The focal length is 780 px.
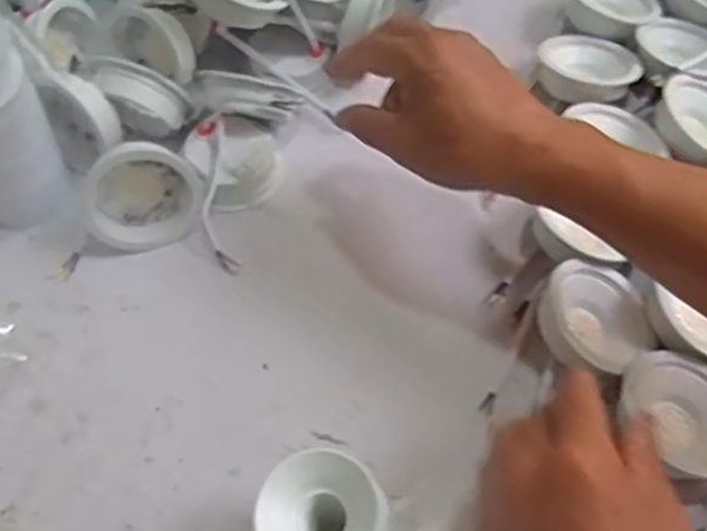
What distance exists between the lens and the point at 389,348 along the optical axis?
1.538 feet

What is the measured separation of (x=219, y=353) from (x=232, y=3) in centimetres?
22.5

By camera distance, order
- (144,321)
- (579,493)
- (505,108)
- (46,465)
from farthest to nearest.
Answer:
(144,321) > (46,465) > (505,108) > (579,493)

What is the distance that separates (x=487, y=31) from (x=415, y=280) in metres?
0.24

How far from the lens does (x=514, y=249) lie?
1.643 ft

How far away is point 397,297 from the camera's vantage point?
0.49 meters

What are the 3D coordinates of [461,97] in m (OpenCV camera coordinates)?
(0.053, -0.082, 0.381)

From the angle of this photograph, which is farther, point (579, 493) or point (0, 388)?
point (0, 388)

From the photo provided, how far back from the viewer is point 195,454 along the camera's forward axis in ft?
1.45

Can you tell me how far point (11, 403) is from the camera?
1.485 feet

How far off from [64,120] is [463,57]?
28.8 centimetres

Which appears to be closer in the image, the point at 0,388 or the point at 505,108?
the point at 505,108

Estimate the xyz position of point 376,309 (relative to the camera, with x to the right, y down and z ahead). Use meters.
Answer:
(0.014, 0.027, 0.486)

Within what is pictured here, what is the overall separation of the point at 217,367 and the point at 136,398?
50 millimetres

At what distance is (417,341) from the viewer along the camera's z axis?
47.2cm

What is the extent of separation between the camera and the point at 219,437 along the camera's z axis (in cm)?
44.6

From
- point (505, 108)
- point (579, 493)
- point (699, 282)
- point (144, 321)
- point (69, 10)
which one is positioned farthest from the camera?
point (69, 10)

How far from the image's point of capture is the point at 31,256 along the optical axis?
506 millimetres

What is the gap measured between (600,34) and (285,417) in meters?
0.36

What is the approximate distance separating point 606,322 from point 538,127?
143mm

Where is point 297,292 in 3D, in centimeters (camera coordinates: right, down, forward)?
(-3.5, 1.7, 48.8)

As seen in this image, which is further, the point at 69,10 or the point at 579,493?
the point at 69,10

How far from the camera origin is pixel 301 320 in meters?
0.48
